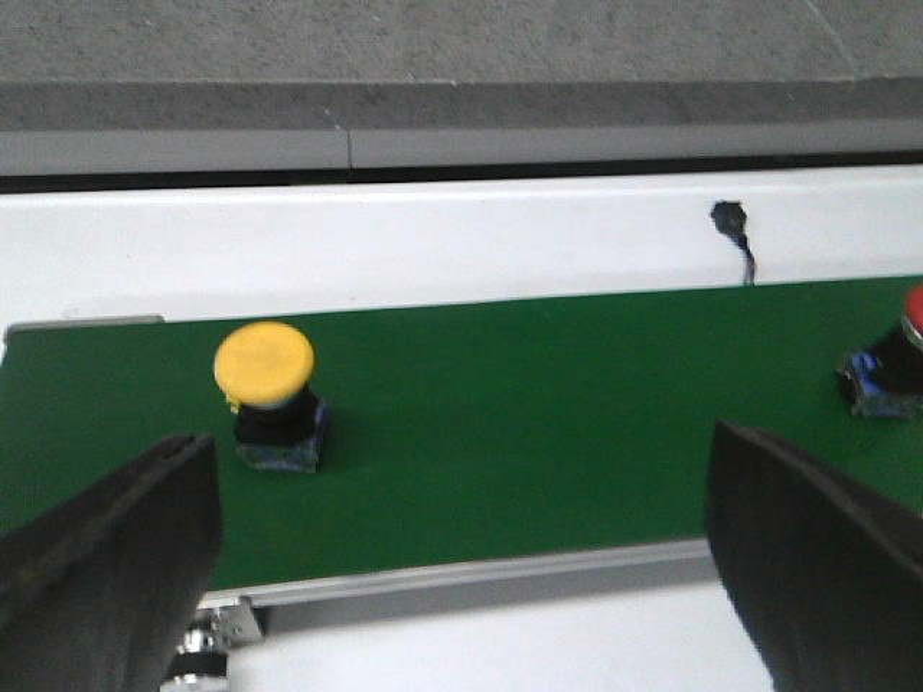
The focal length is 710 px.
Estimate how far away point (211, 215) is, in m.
0.52
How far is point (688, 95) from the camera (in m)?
0.52
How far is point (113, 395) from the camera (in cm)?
34.8
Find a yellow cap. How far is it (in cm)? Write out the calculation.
Location: (264, 361)
Endpoints: (216, 381), (310, 344)
Apparent span = sqrt((310 - 216)^2 + (381 - 344)^2) = 101 px
True span ≈ 3.8 cm
Distance from the camera = focal length * true span / apparent span = 710 * 3.8 / 101 = 26.7 cm
